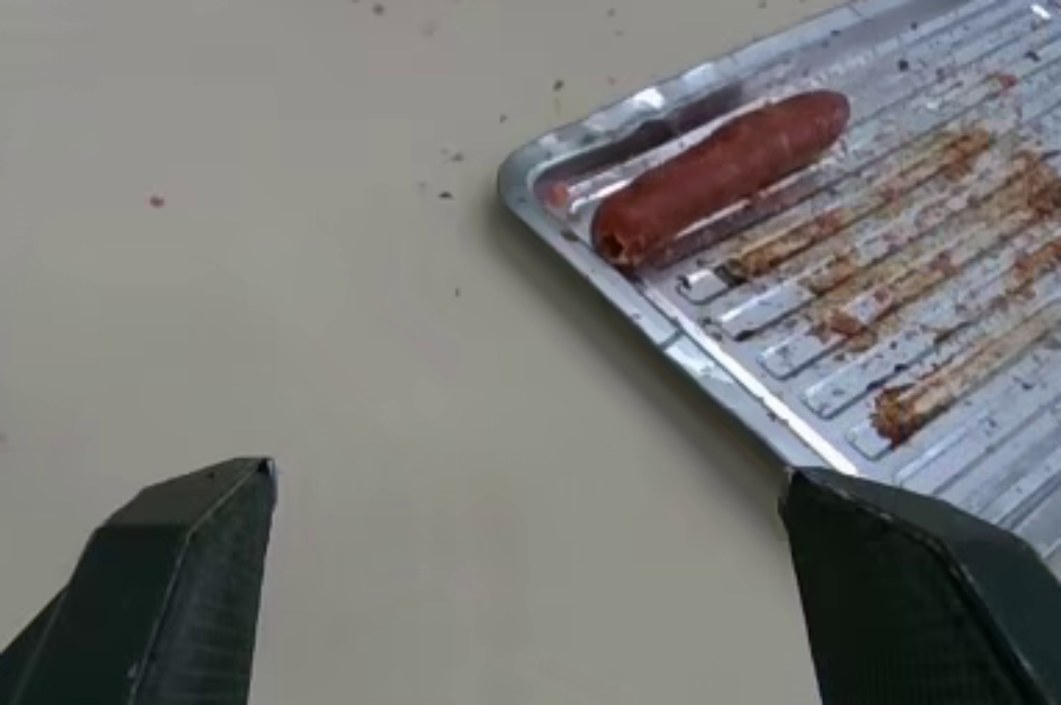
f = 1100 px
[INFO] the sausage grasp width: 1.7 cm
[INFO] estimated depth of the sausage: 26.9 cm
